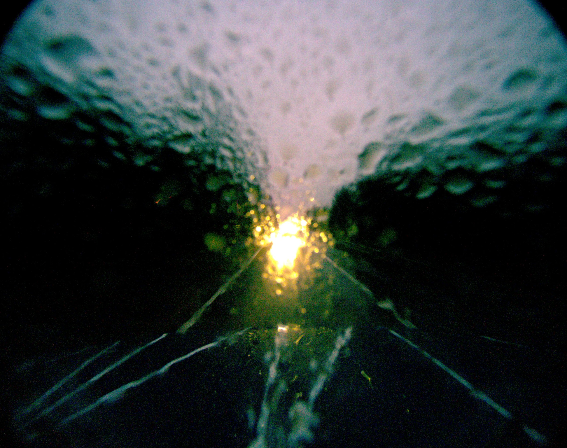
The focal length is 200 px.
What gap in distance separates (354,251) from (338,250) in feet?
2.96

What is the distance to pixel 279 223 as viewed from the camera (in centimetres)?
6284

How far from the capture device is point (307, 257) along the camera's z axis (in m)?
9.47

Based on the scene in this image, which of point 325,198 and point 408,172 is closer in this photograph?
point 325,198

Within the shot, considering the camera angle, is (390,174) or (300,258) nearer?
(300,258)

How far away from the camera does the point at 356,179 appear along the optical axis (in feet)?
85.7

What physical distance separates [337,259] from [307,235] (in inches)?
657

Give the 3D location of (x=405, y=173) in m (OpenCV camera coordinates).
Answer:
(12.56, -5.46, 20.77)

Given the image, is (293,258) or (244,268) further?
(293,258)

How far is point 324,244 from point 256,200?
135 feet

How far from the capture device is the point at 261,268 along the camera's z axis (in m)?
7.58

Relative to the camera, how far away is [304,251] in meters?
11.4

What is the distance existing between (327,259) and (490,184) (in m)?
16.0

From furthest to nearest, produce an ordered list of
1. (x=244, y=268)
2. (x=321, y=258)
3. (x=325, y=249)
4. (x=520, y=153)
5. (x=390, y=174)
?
(x=390, y=174), (x=520, y=153), (x=325, y=249), (x=321, y=258), (x=244, y=268)

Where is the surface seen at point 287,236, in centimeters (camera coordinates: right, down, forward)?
(34, 136, 2570)

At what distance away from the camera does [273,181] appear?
24.9 metres

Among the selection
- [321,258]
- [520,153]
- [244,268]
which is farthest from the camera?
[520,153]

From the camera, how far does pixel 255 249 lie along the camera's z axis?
1372cm

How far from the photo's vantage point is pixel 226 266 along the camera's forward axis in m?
8.61

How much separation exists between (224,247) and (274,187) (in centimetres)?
1096

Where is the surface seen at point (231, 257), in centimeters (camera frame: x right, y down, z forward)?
(-300, 175, 1125)

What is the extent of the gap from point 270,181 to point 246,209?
19086mm

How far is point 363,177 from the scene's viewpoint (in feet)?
88.2
